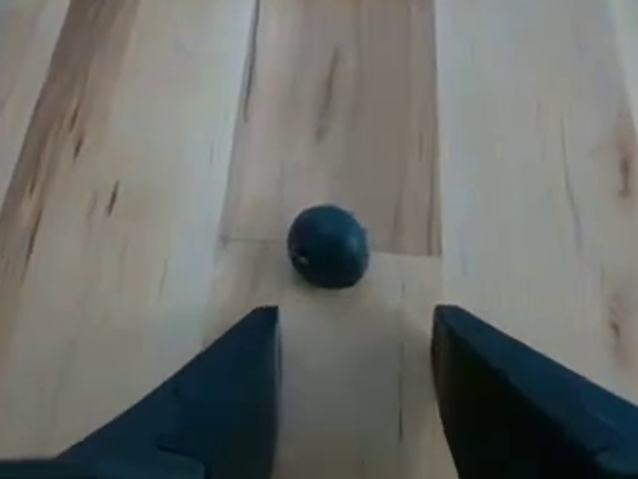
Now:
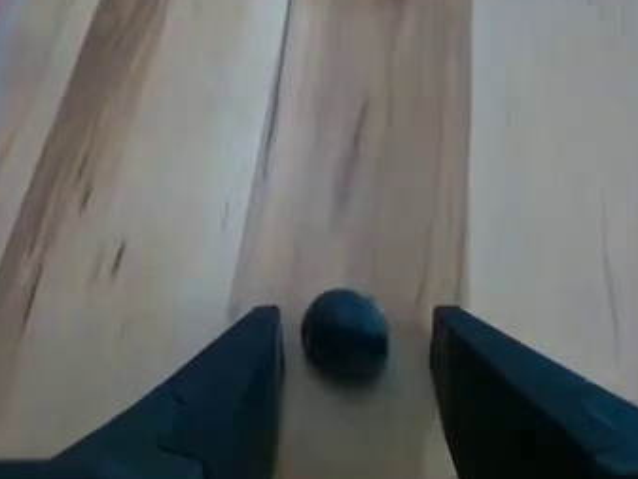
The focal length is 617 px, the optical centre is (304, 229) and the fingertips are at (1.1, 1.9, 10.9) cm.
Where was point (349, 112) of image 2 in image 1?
[322, 55]
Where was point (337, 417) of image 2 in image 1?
[325, 328]
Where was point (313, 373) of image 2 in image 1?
[299, 282]
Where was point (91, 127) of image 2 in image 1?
[80, 84]
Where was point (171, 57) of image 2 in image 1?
[152, 16]
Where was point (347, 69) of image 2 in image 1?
[318, 17]
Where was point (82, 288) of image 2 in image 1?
[80, 229]
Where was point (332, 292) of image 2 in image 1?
[314, 208]
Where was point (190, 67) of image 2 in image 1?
[170, 24]
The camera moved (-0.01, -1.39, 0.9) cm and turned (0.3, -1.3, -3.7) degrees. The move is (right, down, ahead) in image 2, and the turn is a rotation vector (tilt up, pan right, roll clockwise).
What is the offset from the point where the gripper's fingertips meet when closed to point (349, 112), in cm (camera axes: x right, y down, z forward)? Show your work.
In image 1: (322, 55)
Lens distortion: small
Corrected for the turn = (322, 55) rotated by (-0.3, 1.3, 3.7) degrees = (347, 60)
Disparity in y = 60 - 112 = -52 px
Pixels from centre = 60 - 229 = -169 px
Depth = (focal length * move down - pixels from centre * move ahead) / disparity = (617 * (-1.39) - (-169) * 0.9) / (-52) = (-857.63 - (-152.1)) / (-52) = -705.53 / (-52) = 13.6 cm
Right of the camera = (x - centre x) * depth / focal length = (349 - 304) * 13.6 / 617 = 1.0 cm
Down from the camera = (y - centre y) * depth / focal length = (112 - 229) * 13.6 / 617 = -2.6 cm
From the fingertips = (right, down, depth) - fingertips = (1.0, -2.6, 13.6) - (1.1, 1.9, 10.9) = (-0.1, -4.5, 2.7) cm
Would the fingertips close on that exact spot? no
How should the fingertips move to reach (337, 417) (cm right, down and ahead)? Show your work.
In image 1: (325, 328)
Lens distortion: small
Corrected for the turn = (325, 328) rotated by (-0.3, 1.3, 3.7) degrees = (332, 333)
Disparity in y = 333 - 417 = -84 px
Pixels from centre = 333 - 229 = 104 px
Depth = (focal length * move down - pixels from centre * move ahead) / disparity = (617 * (-1.39) - 104 * 0.9) / (-84) = (-857.63 - 93.6) / (-84) = -951.23 / (-84) = 11.3 cm
Right of the camera = (x - centre x) * depth / focal length = (337 - 304) * 11.3 / 617 = 0.6 cm
Down from the camera = (y - centre y) * depth / focal length = (417 - 229) * 11.3 / 617 = 3.4 cm
From the fingertips = (right, down, depth) - fingertips = (0.6, 3.4, 11.3) - (1.1, 1.9, 10.9) = (-0.5, 1.5, 0.4) cm
Would the fingertips close on that exact spot? maybe
